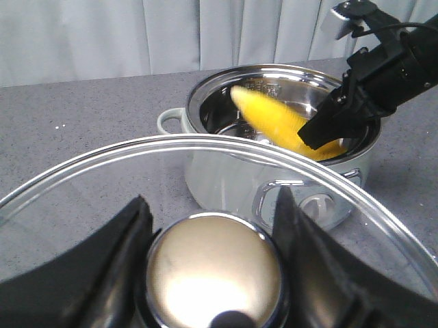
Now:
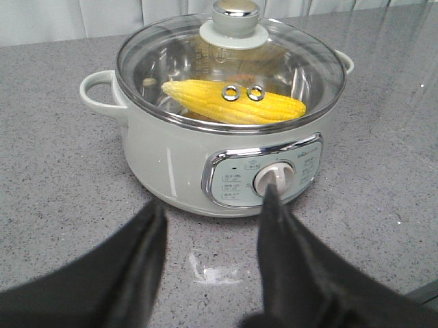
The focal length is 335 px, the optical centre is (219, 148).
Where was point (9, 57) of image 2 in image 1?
[88, 90]
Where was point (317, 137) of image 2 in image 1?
[356, 173]
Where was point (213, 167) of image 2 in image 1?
[264, 194]
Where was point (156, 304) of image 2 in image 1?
hidden
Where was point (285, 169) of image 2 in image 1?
[326, 199]
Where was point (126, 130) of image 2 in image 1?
[189, 160]
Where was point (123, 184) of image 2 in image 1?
[182, 204]
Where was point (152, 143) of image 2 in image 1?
[213, 171]
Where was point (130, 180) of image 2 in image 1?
[187, 201]
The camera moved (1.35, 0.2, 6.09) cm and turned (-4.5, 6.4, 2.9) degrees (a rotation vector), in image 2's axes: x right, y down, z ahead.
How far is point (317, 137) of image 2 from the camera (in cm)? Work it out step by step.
In image 1: (356, 173)
Lens distortion: small
With the camera's turn undone = (356, 173) rotated by (4.5, -6.4, -2.9) degrees = (314, 140)
Shift in x = 314 - 317 = -3 px, too small to triangulate
Estimated depth ≈ 30.7 cm
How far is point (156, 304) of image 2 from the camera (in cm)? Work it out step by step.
In image 1: hidden, so can't triangulate
Estimated depth ≈ 29.8 cm
